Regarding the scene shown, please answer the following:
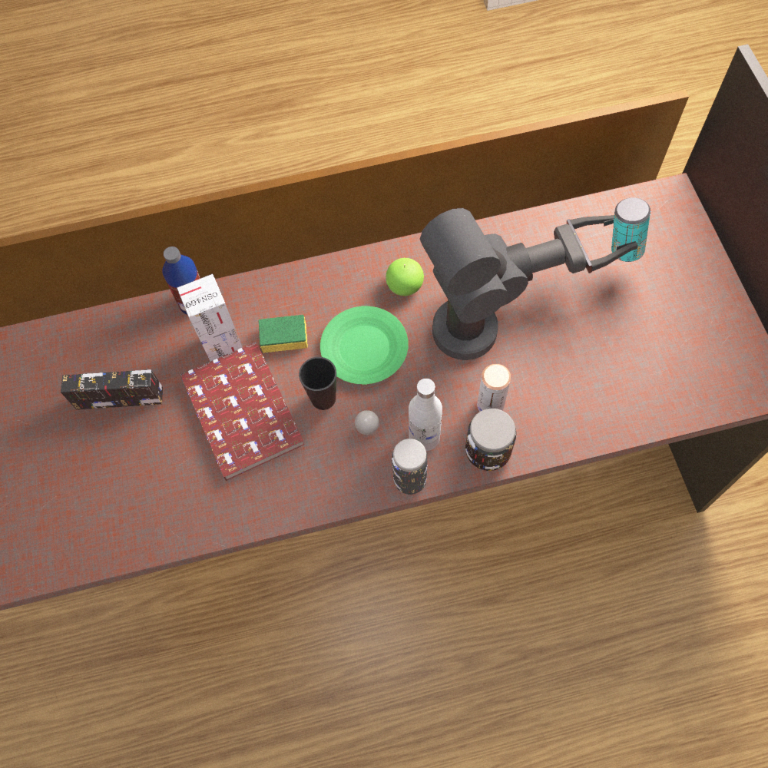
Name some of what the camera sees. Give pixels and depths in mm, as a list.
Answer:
- cup (319, 379): 1660 mm
- can (494, 387): 1536 mm

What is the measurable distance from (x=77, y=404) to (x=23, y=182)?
147.2 cm

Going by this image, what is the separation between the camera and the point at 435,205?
1.96m

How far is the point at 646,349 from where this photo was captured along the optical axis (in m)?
1.71

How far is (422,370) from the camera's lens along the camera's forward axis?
170.3 centimetres

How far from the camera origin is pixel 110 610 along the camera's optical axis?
2209 mm

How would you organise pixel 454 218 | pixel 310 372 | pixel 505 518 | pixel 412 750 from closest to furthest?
pixel 454 218
pixel 310 372
pixel 412 750
pixel 505 518

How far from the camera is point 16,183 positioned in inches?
110.77

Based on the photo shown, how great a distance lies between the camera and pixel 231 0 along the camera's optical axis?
3.14 metres

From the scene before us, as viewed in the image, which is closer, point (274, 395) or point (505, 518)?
point (274, 395)

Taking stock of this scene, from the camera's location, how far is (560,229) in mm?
1668

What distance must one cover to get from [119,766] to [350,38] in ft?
7.99

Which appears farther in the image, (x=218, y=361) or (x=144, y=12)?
(x=144, y=12)

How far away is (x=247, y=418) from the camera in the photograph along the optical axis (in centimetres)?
164.7

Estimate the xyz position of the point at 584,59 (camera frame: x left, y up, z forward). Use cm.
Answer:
(-69.8, 113.3, 296.4)

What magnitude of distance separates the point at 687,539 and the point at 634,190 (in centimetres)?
94.6

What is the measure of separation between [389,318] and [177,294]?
431mm

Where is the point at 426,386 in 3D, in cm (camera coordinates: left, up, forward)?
(-7.2, -0.5, 143.3)
